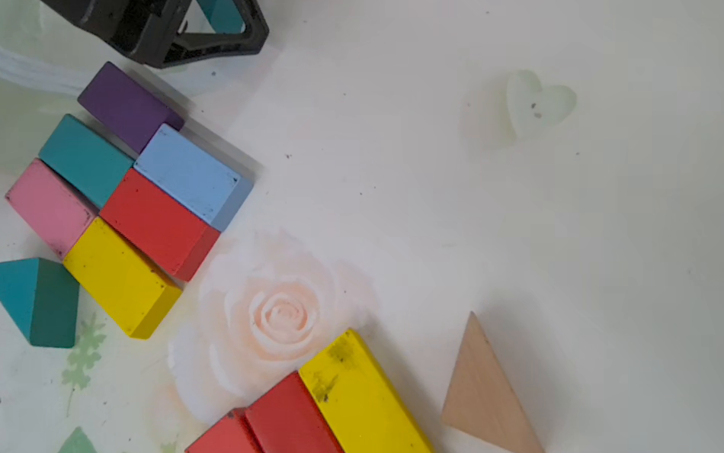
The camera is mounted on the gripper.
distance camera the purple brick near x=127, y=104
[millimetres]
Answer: 279 mm, roughly.
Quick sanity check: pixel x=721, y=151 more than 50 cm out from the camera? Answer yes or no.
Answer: no
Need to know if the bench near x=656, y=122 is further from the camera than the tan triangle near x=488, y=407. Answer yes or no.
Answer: yes
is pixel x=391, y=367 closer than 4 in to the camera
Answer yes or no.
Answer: no
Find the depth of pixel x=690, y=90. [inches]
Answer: The camera is 9.3 in from pixel x=690, y=90.
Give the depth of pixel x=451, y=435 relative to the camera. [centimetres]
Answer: That's 22.2 cm.
